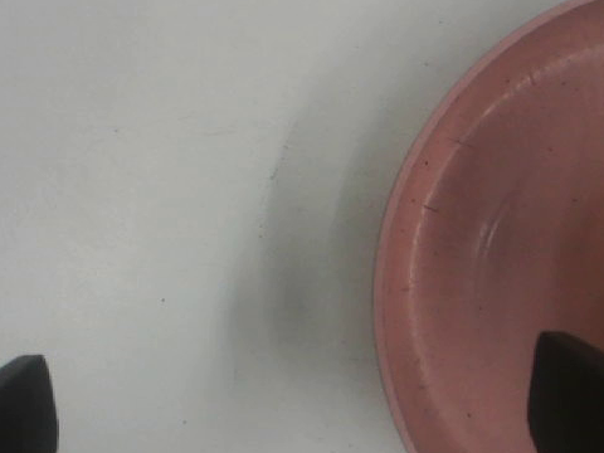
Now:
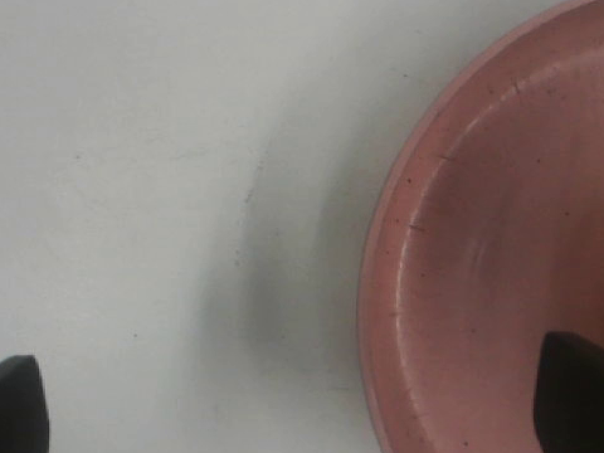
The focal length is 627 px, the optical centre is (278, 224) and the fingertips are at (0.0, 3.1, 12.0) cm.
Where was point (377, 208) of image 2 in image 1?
[394, 187]
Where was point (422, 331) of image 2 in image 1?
[432, 306]
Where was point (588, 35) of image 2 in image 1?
[602, 29]
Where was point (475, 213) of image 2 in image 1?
[486, 197]
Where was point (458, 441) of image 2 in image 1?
[462, 412]
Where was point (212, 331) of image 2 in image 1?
[235, 301]
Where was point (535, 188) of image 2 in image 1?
[545, 174]
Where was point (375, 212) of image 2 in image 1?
[392, 191]
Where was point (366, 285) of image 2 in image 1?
[382, 260]
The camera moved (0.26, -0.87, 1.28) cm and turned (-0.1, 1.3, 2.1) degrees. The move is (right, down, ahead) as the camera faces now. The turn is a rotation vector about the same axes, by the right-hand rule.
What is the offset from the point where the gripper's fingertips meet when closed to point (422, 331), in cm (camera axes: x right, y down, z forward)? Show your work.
Match in image 1: (432, 306)
Lens distortion: small
Without the rotation = (432, 306) rotated by (0.1, -1.3, -2.1) degrees = (420, 299)
Parallax in y = 299 - 331 = -32 px
Pixels from centre = 299 - 224 = 75 px
Depth = (focal length * move down - pixels from centre * move ahead) / parallax = (627 * (-0.87) - 75 * 1.28) / (-32) = (-545.49 - 96) / (-32) = -641.49 / (-32) = 20.0 cm
Right of the camera = (x - centre x) * depth / focal length = (422 - 278) * 20.0 / 627 = 4.6 cm
Down from the camera = (y - centre y) * depth / focal length = (331 - 224) * 20.0 / 627 = 3.4 cm
Offset = (right, down, depth) - fingertips = (4.6, 3.4, 20.0) - (0.0, 3.1, 12.0) = (4.6, 0.3, 8.0) cm
Would closing now pinch that exact spot? no
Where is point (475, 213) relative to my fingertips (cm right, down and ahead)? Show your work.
Match in image 1: (486, 197)
Lens distortion: small
Without the rotation = (486, 197) rotated by (0.1, -1.3, -2.1) degrees = (469, 189)
Parallax in y = 189 - 213 = -24 px
Pixels from centre = 189 - 224 = -35 px
Depth = (focal length * move down - pixels from centre * move ahead) / parallax = (627 * (-0.87) - (-35) * 1.28) / (-24) = (-545.49 - (-44.8)) / (-24) = -500.69 / (-24) = 20.9 cm
Right of the camera = (x - centre x) * depth / focal length = (475 - 278) * 20.9 / 627 = 6.6 cm
Down from the camera = (y - centre y) * depth / focal length = (213 - 224) * 20.9 / 627 = -0.4 cm
Offset = (right, down, depth) - fingertips = (6.6, -0.4, 20.9) - (0.0, 3.1, 12.0) = (6.6, -3.5, 8.9) cm
Would closing now pinch that exact spot? no
